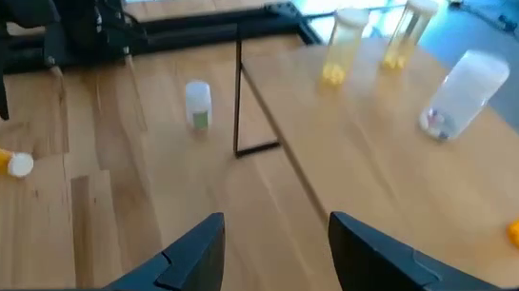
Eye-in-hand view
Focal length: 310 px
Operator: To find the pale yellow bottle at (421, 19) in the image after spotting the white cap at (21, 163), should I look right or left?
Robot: right
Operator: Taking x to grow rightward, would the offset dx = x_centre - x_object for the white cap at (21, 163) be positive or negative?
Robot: positive
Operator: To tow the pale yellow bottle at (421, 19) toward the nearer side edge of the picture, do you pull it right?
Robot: yes
